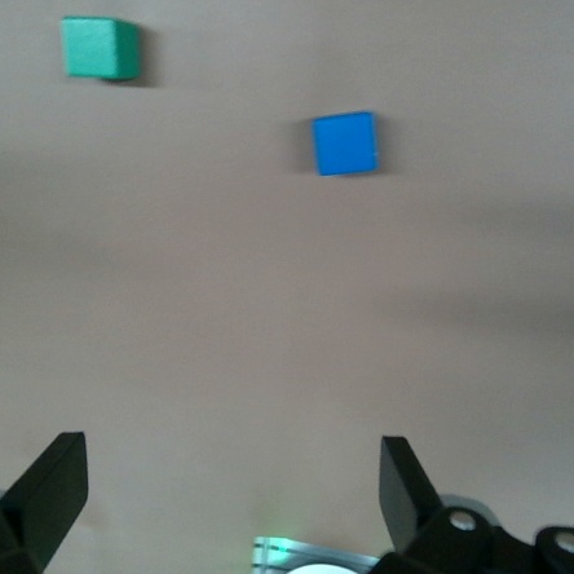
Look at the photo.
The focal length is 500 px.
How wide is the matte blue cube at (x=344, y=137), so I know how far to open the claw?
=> I'd estimate 5.2 centimeters.
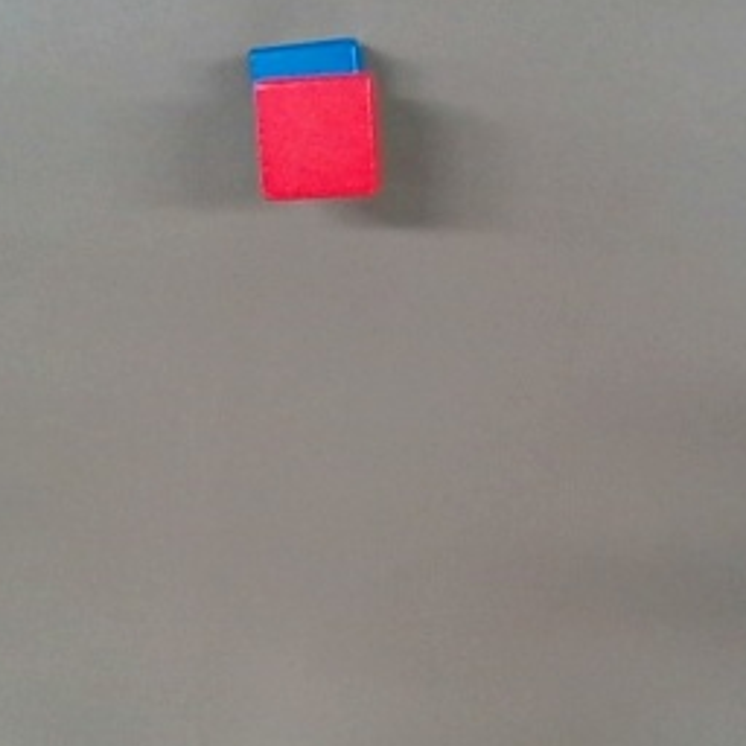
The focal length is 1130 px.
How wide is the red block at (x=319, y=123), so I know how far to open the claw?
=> I'd estimate 5.0 centimeters.
